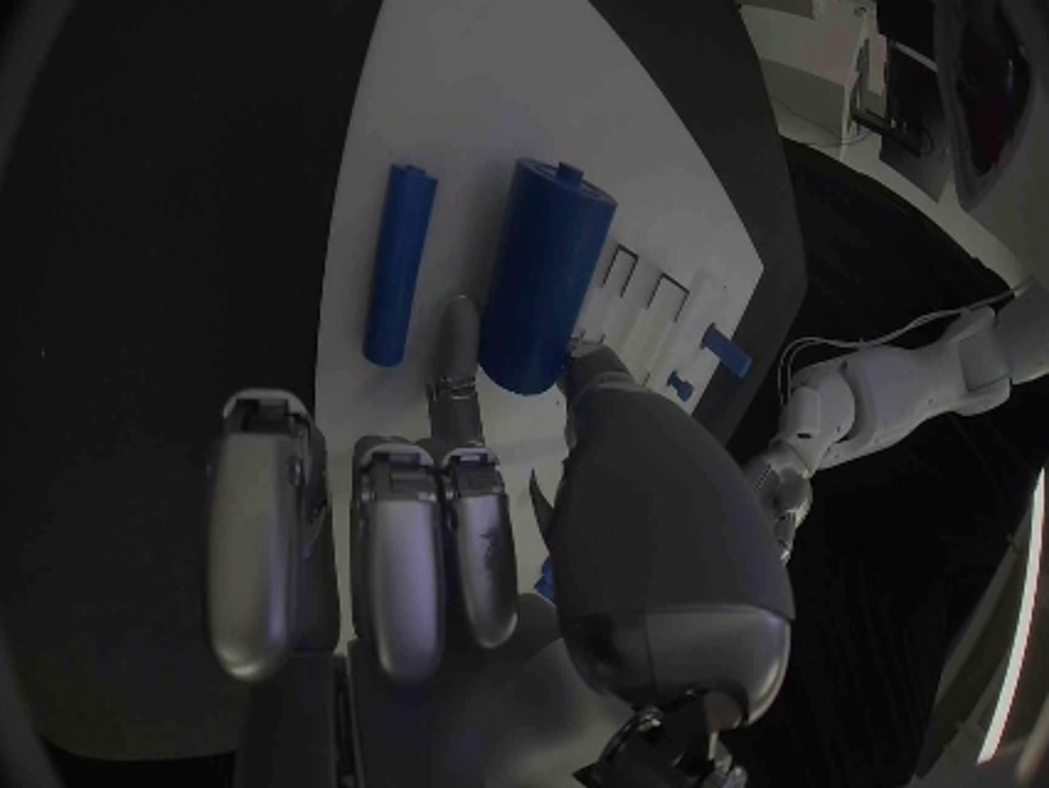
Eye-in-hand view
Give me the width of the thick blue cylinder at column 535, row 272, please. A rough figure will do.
33mm
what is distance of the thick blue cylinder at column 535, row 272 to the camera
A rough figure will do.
103mm
